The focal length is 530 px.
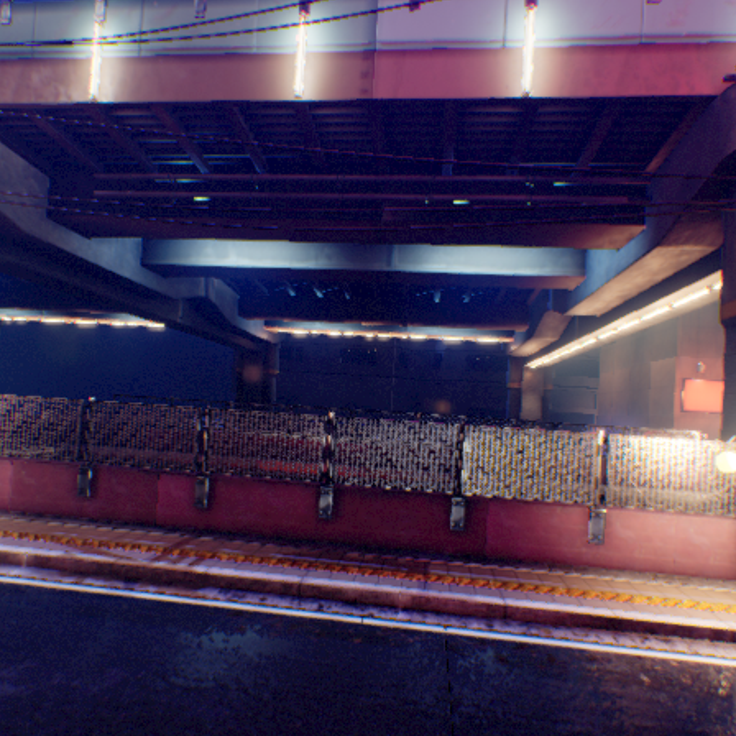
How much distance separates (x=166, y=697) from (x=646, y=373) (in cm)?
3087

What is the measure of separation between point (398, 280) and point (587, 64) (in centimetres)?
1136

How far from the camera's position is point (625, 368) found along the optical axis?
109 ft

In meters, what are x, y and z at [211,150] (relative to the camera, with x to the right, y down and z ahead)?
(-4.50, -6.19, 15.31)

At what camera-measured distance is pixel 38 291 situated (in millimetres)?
34723

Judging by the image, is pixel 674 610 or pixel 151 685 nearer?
pixel 151 685

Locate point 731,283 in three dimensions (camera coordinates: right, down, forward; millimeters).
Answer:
(7465, -1706, 10993)

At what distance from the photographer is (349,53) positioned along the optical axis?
40.2 feet

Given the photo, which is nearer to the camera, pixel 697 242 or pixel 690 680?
pixel 690 680

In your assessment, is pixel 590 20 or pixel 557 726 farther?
pixel 590 20

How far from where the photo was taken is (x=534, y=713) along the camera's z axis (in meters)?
4.61

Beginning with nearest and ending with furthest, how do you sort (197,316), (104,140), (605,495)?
(605,495), (104,140), (197,316)

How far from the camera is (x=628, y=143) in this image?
13679mm

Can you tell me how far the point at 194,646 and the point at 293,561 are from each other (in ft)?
8.71

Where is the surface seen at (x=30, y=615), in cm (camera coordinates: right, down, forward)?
(-393, 289, 593)

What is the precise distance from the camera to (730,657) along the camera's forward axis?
238 inches

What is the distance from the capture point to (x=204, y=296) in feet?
92.6

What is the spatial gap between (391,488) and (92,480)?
564cm

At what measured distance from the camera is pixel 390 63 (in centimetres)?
1211

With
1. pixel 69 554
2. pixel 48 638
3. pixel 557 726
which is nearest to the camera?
pixel 557 726

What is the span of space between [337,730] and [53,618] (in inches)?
149

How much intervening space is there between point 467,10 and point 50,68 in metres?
10.0

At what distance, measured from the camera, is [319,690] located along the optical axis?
4.74 metres
